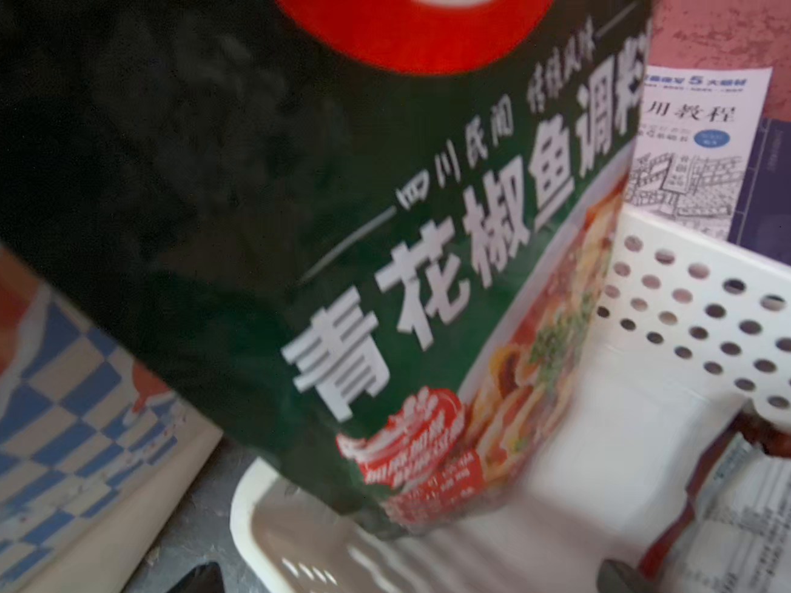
Operator: Is it false that the white basket near (773, 327) sits left of the photo's centre?
Robot: Yes.
Operator: Suppose someone pokes the black-green packet near (269, 221) so it slides right in the picture; does it go away from the centre or toward the centre of the frame?
Robot: Toward the centre.
Operator: On which side should I place a label so it stays clear of the white basket near (773, 327), left or right?
Robot: Left.
